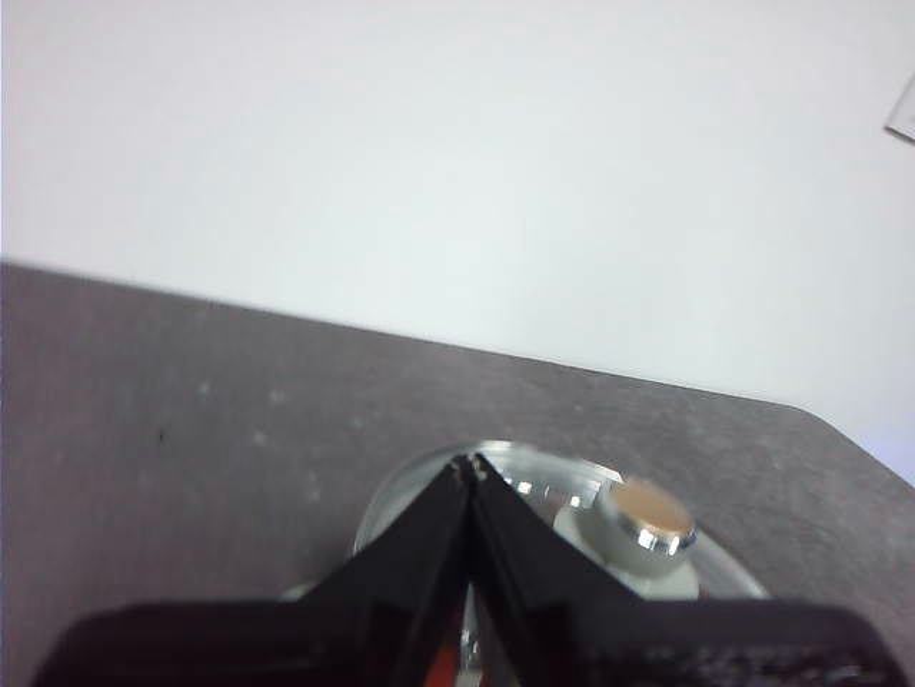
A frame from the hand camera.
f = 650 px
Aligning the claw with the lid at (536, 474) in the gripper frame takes 4 cm to the right and 14 cm down.
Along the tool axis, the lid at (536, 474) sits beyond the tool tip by 23 cm.
